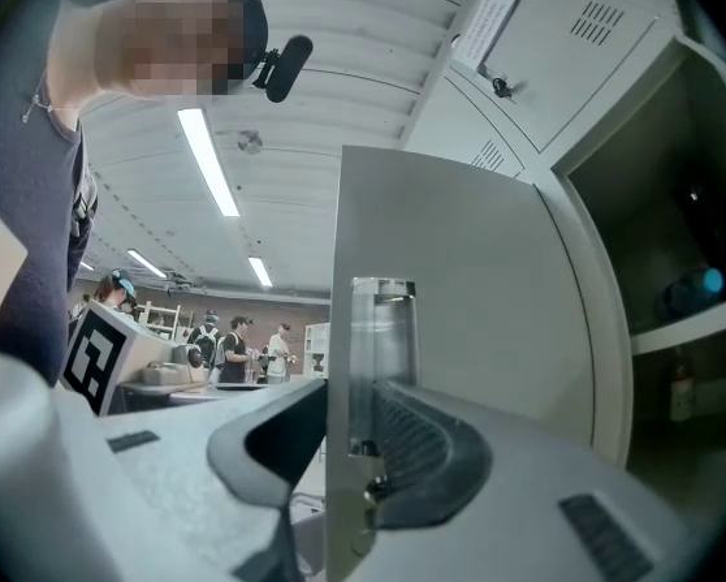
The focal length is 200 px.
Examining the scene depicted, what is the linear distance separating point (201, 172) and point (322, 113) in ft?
3.69

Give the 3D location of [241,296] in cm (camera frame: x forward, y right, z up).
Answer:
(428.7, -294.2, -13.8)

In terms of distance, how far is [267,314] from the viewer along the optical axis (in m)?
4.47

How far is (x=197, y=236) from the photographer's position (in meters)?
2.57

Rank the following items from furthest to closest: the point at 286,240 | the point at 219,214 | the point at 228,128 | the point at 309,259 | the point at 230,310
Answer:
the point at 230,310 > the point at 309,259 > the point at 286,240 > the point at 219,214 > the point at 228,128

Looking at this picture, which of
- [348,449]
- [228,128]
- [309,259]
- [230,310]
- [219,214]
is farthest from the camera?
[230,310]

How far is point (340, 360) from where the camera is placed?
0.355 feet

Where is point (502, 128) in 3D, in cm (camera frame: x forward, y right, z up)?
(22.4, 22.9, 25.8)

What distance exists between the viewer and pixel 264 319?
14.508 feet

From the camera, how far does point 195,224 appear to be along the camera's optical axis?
231.2 cm

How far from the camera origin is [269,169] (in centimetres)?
169.2

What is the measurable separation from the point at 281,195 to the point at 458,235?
2420 millimetres

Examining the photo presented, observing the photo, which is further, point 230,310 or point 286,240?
point 230,310

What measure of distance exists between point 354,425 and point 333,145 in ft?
6.54

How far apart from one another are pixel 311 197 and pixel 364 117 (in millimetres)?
1090

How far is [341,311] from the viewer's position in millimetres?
114

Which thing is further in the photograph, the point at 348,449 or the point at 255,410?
the point at 348,449

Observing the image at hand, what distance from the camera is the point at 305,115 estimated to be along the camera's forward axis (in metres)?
1.22

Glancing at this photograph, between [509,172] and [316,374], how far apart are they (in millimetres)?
4605

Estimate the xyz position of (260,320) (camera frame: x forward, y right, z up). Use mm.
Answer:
(4392, -2462, -737)

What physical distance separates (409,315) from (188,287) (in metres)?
5.84

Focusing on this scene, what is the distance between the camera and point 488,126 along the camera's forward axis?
9.92 inches

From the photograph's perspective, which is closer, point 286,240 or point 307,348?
point 286,240
